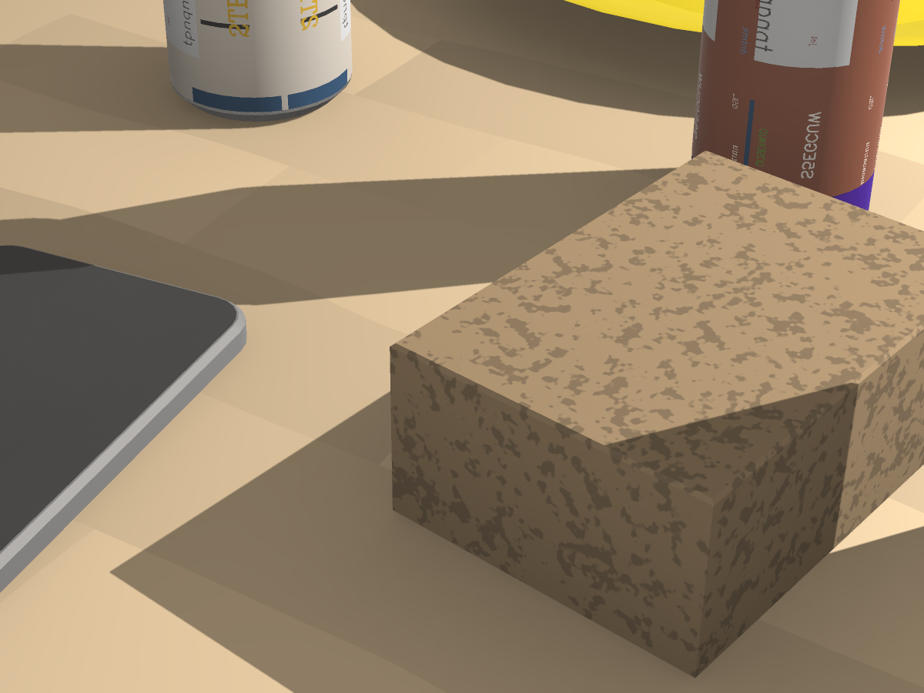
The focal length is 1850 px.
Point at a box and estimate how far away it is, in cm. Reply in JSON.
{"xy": [672, 404], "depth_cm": 34.0}
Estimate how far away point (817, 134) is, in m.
0.45
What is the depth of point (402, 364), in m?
0.36
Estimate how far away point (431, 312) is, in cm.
44.3
